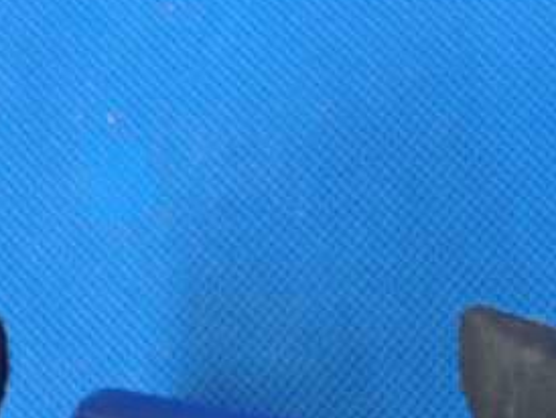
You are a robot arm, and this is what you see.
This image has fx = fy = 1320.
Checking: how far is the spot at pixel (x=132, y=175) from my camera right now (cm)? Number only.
20.7
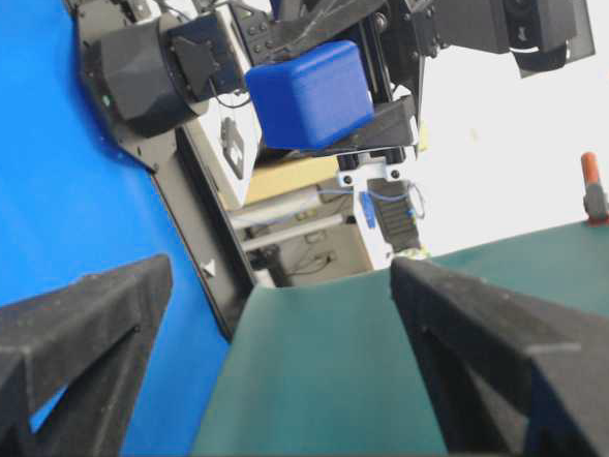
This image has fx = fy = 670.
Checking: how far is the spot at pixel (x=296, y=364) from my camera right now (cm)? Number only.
81.9
